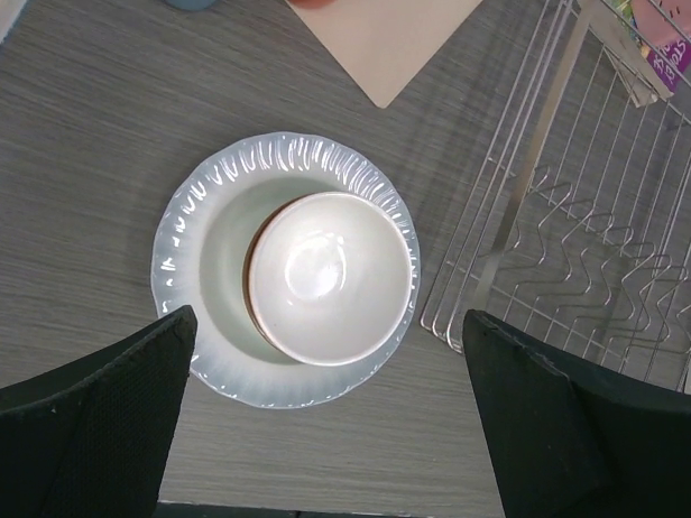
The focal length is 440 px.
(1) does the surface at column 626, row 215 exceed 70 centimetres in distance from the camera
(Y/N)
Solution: N
